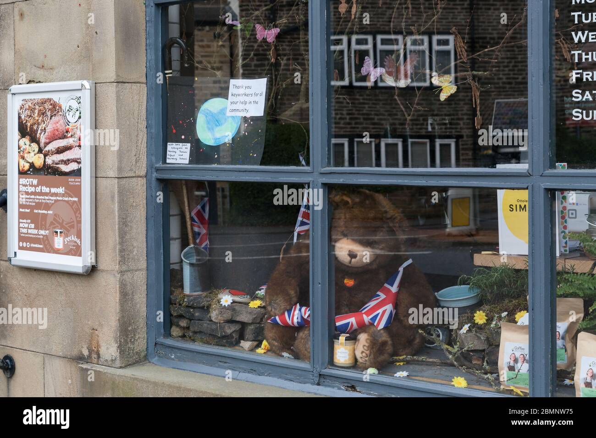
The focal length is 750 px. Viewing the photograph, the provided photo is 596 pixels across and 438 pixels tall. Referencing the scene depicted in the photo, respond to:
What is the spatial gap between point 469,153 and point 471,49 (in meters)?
0.64

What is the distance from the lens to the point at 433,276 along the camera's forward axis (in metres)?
4.18

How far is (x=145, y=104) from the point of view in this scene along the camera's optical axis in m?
4.91

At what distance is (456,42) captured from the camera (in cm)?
418

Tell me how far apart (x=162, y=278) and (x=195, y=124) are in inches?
40.5

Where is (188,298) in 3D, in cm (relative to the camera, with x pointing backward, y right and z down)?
(-496, -73, 53)

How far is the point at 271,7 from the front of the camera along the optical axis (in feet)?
15.2

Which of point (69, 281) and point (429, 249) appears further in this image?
point (69, 281)

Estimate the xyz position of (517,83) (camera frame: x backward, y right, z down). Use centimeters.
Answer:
(-378, 110, -68)

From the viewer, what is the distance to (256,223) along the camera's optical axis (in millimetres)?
4777

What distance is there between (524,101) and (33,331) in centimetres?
367

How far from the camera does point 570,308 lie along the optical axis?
3598 millimetres

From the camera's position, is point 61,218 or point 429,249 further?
point 61,218

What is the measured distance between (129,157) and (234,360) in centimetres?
146

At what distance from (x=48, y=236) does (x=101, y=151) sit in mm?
744

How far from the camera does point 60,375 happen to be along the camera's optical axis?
16.8 ft

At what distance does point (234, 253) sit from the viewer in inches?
193

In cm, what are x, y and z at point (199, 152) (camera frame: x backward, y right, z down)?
(-483, -64, -43)

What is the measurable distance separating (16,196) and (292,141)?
2124 millimetres

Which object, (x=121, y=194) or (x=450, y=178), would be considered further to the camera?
(x=121, y=194)

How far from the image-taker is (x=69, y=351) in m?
5.09
